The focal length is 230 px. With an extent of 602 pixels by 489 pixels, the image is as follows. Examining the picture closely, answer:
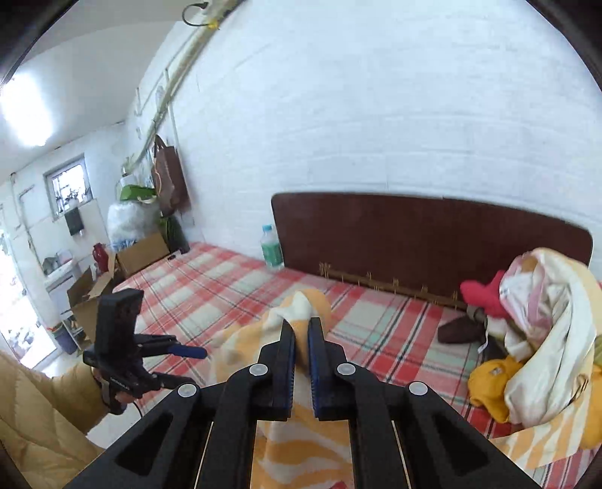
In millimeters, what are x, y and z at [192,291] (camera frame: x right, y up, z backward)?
(-386, -97, -753)

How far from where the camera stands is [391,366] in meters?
0.360

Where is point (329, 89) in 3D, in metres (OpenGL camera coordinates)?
(0.063, 0.409, -0.428)

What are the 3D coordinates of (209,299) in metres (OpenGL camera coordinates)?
(-0.294, -0.113, -0.687)

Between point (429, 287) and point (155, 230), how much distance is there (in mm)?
1535

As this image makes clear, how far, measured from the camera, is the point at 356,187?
0.520 m

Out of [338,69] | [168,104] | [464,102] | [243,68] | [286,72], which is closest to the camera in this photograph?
[464,102]

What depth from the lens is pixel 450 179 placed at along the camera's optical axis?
369 millimetres

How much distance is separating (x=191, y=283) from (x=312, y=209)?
54.0cm

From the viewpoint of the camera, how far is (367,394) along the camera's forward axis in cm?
6.4

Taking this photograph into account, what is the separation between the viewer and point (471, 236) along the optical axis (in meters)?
0.364

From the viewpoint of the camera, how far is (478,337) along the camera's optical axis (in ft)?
1.002

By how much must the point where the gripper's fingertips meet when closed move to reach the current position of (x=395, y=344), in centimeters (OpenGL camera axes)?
(17.7, -11.7, -27.0)

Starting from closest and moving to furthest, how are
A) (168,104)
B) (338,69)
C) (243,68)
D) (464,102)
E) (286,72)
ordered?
(464,102) < (338,69) < (286,72) < (243,68) < (168,104)

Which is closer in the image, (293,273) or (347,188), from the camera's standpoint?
(347,188)

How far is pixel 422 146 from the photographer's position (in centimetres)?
37.4

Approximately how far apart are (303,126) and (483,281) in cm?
56.4

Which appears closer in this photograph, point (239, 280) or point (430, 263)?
point (430, 263)

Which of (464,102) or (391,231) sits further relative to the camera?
(391,231)

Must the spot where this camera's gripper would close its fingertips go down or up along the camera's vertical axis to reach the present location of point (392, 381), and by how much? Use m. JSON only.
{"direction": "down", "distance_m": 0.161}

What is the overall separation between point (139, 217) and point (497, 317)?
5.469 ft

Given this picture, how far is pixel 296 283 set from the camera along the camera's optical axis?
26.58 inches

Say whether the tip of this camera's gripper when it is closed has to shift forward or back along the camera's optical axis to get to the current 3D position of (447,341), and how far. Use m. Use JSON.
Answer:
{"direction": "forward", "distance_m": 0.220}

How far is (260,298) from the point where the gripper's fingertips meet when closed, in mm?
523

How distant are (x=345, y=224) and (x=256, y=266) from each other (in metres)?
0.400

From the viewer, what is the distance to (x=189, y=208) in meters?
1.177

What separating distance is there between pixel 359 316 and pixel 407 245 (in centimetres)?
18.9
